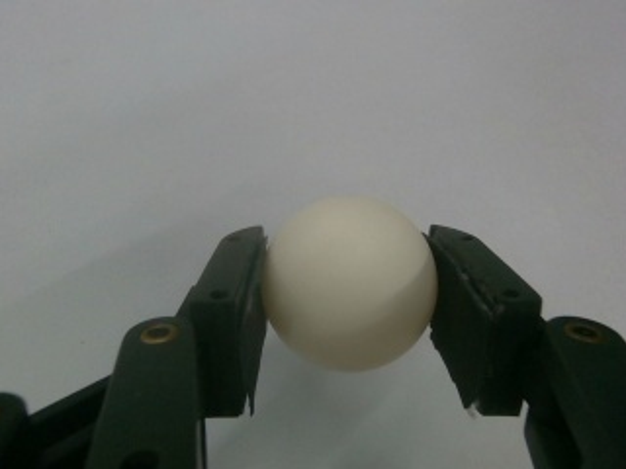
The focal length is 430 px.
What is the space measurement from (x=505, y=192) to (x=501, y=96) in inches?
2.61

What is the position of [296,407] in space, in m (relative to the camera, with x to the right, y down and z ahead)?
(-0.005, 0.056, 0.137)

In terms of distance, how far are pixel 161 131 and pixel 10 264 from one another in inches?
2.93

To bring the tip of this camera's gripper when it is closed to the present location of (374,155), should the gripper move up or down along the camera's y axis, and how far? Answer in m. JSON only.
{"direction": "up", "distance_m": 0.044}

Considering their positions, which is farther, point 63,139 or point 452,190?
point 452,190

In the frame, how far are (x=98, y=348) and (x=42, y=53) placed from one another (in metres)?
0.134

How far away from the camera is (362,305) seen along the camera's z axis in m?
0.074

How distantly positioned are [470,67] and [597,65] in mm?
95

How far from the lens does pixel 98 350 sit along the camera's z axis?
132mm

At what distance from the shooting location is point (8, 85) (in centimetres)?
16.9

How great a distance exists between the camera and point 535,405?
6.2 cm

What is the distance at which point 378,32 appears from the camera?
0.776 feet

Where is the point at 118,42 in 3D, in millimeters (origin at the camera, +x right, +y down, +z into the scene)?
(-90, -89, 193)

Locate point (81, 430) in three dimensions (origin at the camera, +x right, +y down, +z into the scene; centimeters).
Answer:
(-3.4, 2.8, 6.0)

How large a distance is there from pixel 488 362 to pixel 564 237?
159 mm

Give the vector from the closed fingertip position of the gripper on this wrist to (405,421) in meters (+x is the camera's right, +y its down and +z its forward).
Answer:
(0.023, 0.055, 0.028)

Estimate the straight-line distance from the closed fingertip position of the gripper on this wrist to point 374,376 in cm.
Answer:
5.5

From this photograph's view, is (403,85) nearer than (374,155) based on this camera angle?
No

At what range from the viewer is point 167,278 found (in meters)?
0.147

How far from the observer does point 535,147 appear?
21.9 centimetres

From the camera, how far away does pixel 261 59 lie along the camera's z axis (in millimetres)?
207

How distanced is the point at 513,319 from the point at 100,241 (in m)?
0.135

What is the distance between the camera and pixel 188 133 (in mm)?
177

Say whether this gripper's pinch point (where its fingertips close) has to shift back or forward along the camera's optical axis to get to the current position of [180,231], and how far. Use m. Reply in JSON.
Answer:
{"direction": "forward", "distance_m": 0.043}

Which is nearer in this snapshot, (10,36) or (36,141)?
(36,141)

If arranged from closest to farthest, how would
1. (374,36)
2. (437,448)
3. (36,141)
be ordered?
1. (437,448)
2. (36,141)
3. (374,36)

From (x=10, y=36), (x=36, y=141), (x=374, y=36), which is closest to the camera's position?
(x=36, y=141)
